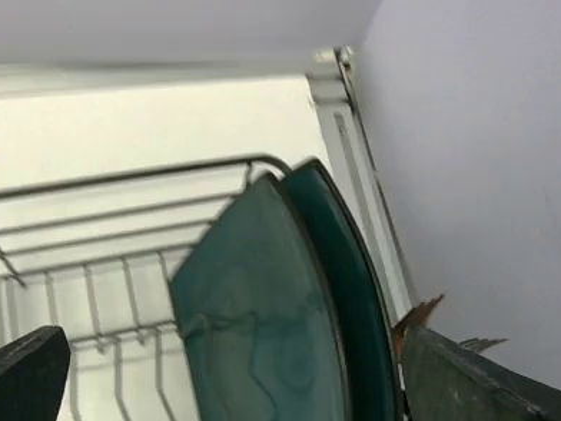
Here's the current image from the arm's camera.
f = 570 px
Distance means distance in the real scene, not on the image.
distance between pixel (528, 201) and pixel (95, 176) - 343 mm
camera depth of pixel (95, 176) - 488 mm
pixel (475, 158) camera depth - 447 mm
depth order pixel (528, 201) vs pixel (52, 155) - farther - Pixel (52, 155)
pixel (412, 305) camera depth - 527 mm
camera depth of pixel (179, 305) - 425 mm
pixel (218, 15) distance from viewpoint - 537 mm
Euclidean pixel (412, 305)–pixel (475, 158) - 152 mm
